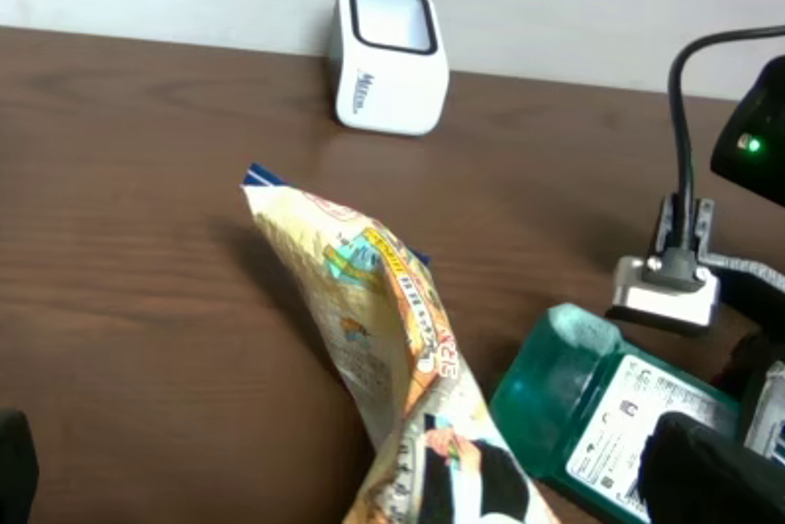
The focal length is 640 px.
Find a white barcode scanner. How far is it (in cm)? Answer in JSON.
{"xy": [389, 57], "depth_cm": 49.1}
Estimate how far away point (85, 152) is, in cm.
41.3
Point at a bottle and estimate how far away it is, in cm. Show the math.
Position in the image: (589, 389)
Edge pixels: (564, 491), (650, 355)
Apparent size = sqrt((650 - 564)^2 + (491 - 355)^2) = 161 px
True size: about 6.8 cm
Distance = focal length * true size / apparent size = 640 * 6.8 / 161 = 27.0 cm
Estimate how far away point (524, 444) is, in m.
0.27
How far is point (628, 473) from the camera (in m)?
0.25
